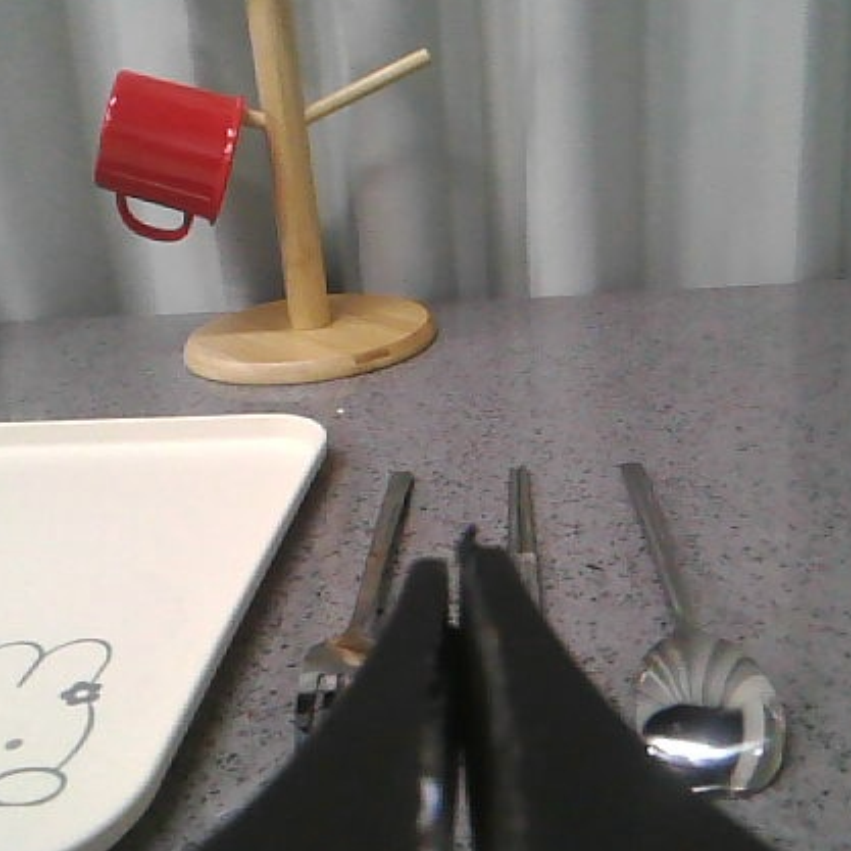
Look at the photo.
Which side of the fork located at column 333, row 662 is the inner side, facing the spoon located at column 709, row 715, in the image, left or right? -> right
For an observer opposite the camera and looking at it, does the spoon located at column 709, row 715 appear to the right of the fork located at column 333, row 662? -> no
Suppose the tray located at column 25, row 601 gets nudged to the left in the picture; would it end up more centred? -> no
